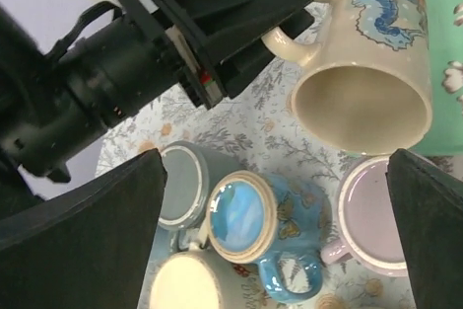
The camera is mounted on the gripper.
<question>Seen from the wrist camera, if a straight sideways move brings the gripper against the lilac mug, which side of the lilac mug, left or right, gets touched?</question>
<answer>Left</answer>
<question>Suppose the lilac mug gets bumped leftward in the photo. Does that move it toward the centre?</question>
<answer>Yes</answer>
